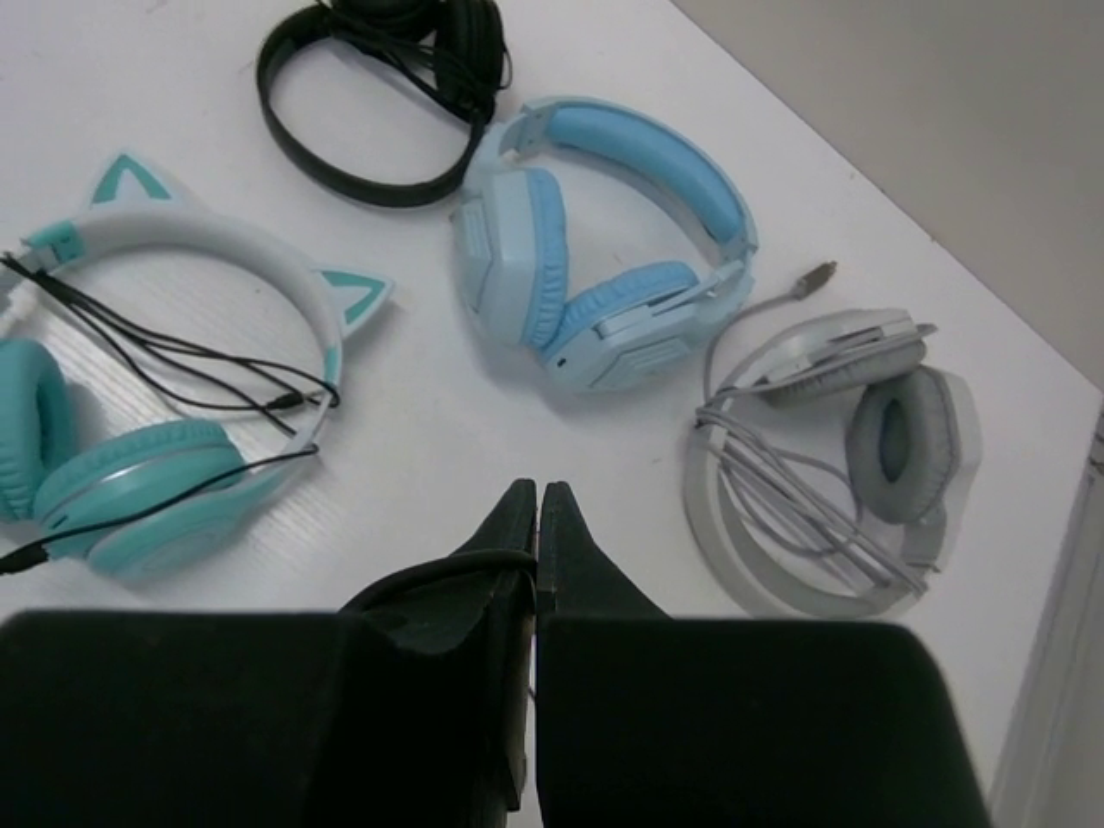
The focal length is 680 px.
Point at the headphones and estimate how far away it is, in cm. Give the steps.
Position in the image: (627, 328)
Endpoints: (473, 162), (723, 328)
Size in the image = sqrt((723 - 473)^2 + (328 - 162)^2) = 300 px
Physical size: about 18.4 cm
Depth = focal length * physical size / size in the image = 680 * 18.4 / 300 = 41.7 cm
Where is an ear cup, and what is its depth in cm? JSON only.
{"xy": [903, 435], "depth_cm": 47.3}
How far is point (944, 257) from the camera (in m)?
0.619
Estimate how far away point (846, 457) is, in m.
0.523
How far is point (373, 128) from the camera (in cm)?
45.9
